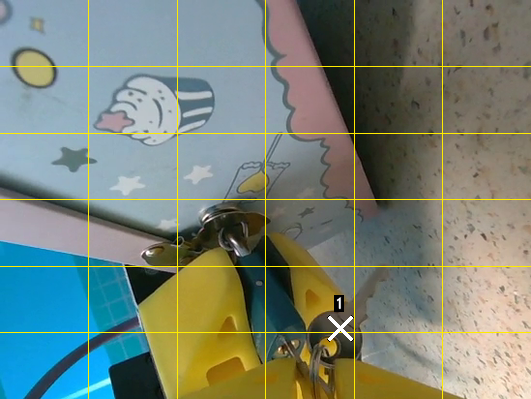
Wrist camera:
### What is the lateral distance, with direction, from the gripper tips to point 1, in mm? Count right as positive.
6

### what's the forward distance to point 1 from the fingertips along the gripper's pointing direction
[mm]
12

